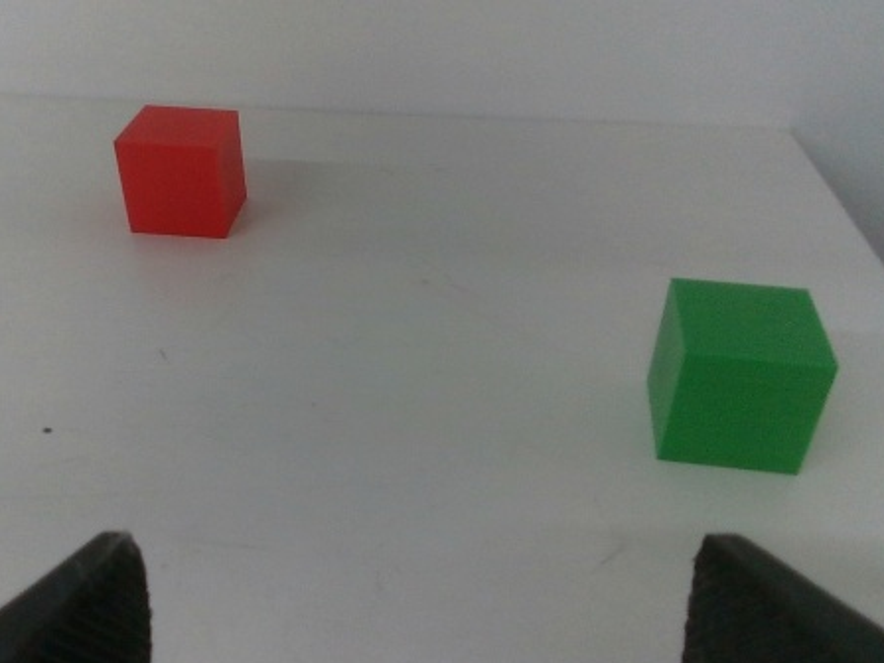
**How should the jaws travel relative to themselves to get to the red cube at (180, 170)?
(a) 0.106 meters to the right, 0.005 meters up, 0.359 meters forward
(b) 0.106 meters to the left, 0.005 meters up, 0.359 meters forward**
b

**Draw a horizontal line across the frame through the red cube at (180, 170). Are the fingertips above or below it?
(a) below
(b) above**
a

